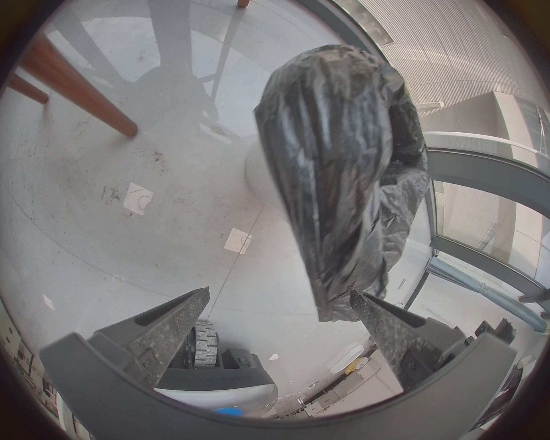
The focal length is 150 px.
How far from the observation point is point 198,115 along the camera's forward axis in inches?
8.82

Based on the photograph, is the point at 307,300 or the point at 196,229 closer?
the point at 196,229

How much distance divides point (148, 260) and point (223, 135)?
310 millimetres

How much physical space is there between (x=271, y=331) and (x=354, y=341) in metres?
1.190

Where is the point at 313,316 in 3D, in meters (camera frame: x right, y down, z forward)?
(0.166, 0.413, 0.562)

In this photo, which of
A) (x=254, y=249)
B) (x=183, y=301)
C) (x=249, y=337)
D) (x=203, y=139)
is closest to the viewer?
(x=183, y=301)

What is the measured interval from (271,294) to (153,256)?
33.2cm

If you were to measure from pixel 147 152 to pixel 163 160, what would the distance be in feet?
0.119

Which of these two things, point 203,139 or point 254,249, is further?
point 254,249

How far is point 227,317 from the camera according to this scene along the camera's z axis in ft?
1.255

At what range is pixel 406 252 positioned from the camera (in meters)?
0.869

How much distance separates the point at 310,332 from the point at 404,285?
4.444ft

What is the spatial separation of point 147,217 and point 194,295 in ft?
0.881

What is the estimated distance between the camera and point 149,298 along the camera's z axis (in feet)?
0.908

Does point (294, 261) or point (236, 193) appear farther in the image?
point (294, 261)

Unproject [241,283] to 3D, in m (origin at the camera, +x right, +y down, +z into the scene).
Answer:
(-0.090, 0.165, 0.367)

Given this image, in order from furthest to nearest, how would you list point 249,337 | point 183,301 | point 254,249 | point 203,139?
1. point 249,337
2. point 254,249
3. point 203,139
4. point 183,301

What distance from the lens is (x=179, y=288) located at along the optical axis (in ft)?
0.995

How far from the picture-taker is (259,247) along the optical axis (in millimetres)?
360

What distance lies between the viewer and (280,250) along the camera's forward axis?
38.8 cm

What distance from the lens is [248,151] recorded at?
28.3 cm

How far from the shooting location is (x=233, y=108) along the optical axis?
0.244 m

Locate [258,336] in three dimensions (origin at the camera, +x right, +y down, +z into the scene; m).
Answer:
(-0.061, 0.429, 0.463)
